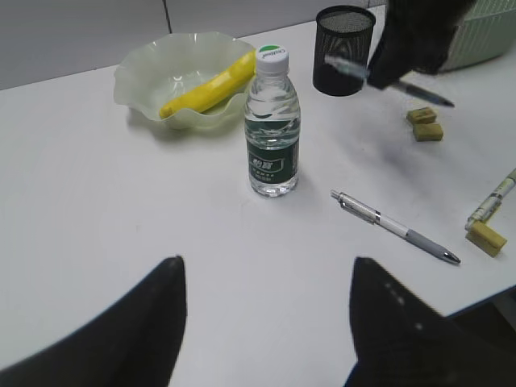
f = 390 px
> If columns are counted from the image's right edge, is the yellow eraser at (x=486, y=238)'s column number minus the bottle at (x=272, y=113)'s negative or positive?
negative
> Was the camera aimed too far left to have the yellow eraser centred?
yes
